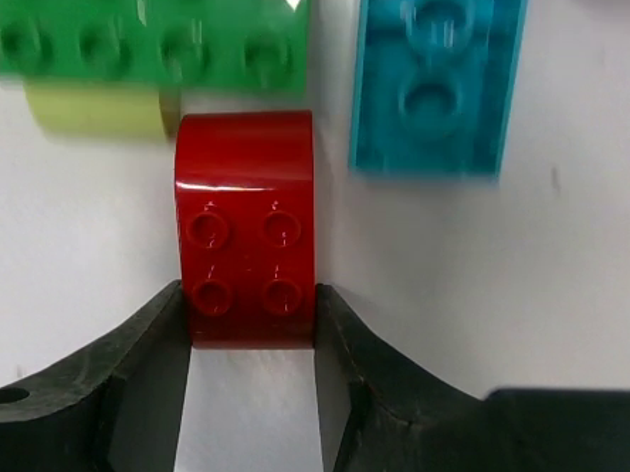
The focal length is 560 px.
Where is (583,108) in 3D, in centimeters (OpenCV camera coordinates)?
(6.3, -3.0, 13.5)

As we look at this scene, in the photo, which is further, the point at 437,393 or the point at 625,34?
the point at 625,34

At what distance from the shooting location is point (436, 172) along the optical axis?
119 millimetres

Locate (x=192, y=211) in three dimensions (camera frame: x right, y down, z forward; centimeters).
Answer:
(-2.8, -0.5, 12.3)

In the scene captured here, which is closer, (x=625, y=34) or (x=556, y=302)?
(x=625, y=34)

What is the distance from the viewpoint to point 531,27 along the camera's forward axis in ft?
0.424

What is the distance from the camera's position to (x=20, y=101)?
13.6 centimetres

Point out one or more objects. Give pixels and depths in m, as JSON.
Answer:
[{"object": "small red lego", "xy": [246, 221], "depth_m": 0.125}, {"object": "teal-blue lego", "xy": [439, 30], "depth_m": 0.111}, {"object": "long green lego", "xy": [148, 19], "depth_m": 0.102}]

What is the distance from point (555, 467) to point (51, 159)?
14.0 centimetres

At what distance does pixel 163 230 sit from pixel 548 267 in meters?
0.101

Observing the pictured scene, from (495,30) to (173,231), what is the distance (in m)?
0.090

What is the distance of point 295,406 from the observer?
16.3 centimetres

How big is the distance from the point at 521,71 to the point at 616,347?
7.9cm

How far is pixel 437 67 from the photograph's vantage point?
113mm

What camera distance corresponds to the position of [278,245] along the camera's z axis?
0.126 metres

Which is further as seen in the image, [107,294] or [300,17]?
[107,294]

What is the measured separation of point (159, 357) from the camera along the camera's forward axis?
0.340ft

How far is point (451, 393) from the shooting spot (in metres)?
0.081
